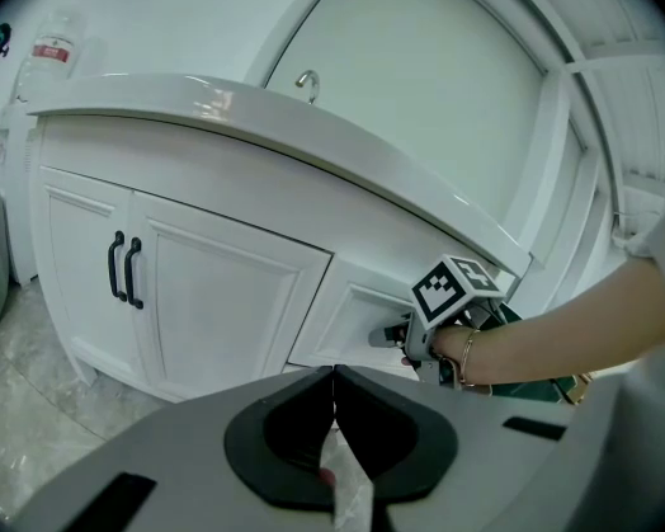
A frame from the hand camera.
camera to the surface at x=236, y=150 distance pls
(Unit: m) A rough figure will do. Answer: It's 0.19 m away.
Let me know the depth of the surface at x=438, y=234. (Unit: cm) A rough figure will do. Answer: Looks like 27 cm.
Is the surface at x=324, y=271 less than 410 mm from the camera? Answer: yes
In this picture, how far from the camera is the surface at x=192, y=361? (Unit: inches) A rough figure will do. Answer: Roughly 11 in from the viewpoint.
